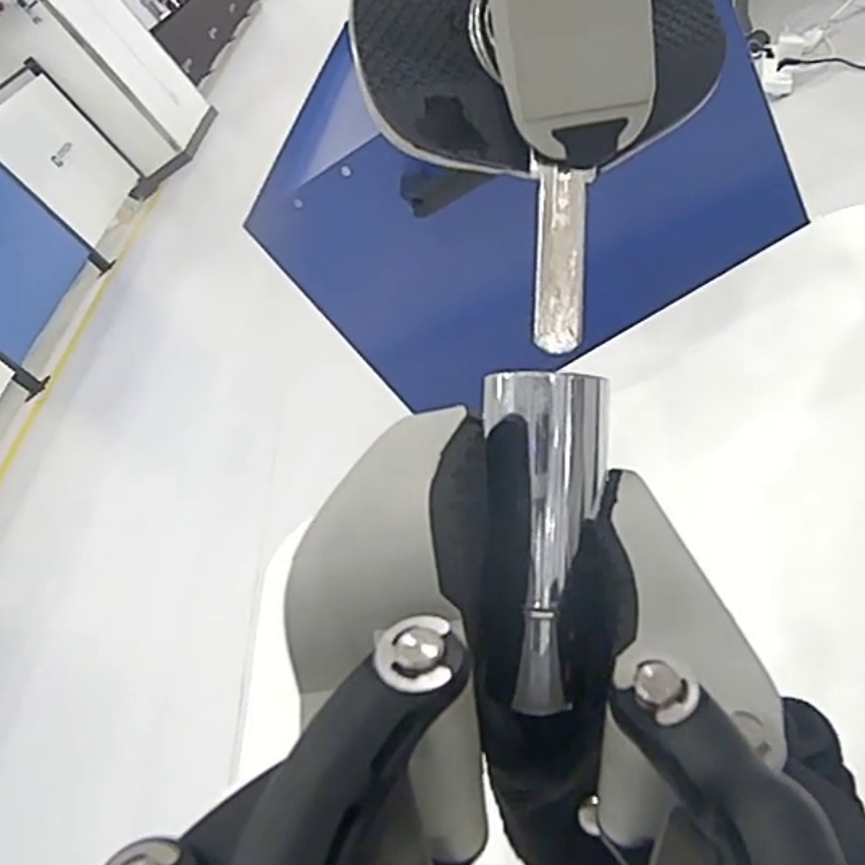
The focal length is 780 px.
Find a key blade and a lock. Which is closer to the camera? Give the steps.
Key blade: at (560, 262), depth ≈ 13.0 cm
Lock: at (549, 499), depth ≈ 10.8 cm
Comparison: 10.8 < 13.0
Answer: lock
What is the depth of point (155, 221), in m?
5.26
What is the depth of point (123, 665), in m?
1.90
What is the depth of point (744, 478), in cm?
47.8
